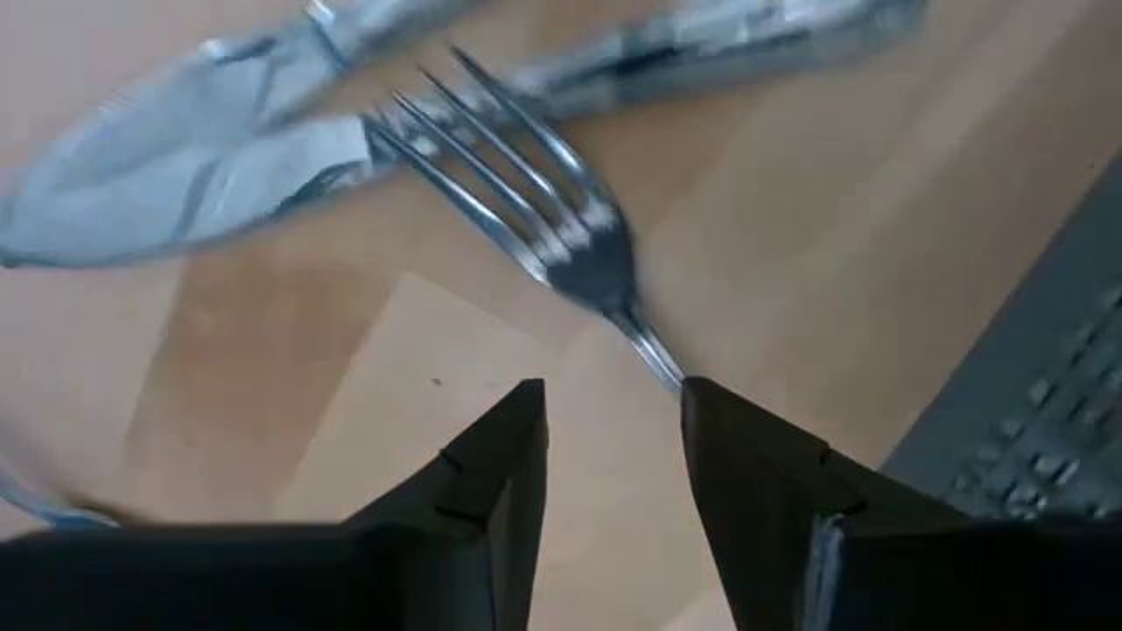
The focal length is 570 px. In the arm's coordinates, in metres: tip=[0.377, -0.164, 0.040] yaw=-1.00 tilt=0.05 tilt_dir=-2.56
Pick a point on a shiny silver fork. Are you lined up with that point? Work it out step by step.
Shiny silver fork: at (589, 265)
Where the gripper would land: (602, 317)
Error right in the picture: about -0.003 m
Error up in the picture: about 0.015 m
Picture right, in the arm's axes = (cos(yaw), sin(yaw)) = (cos(-1.00), sin(-1.00)) = (0.540, -0.841)
Picture up, in the arm's axes = (-sin(yaw), cos(yaw)) = (0.841, 0.540)
Move = error right * picture right + error up * picture up = -0.003 * (0.540, -0.841) + 0.015 * (0.841, 0.540) = (0.011, 0.011) m
New position = tip + move = (0.377, -0.164) + (0.011, 0.011) = (0.388, -0.153) m
Distance to move = sqrt(0.011^2 + 0.011^2) = 0.016 m
Lined up (within 0.02 m)? 0.016 < 0.02, so yes
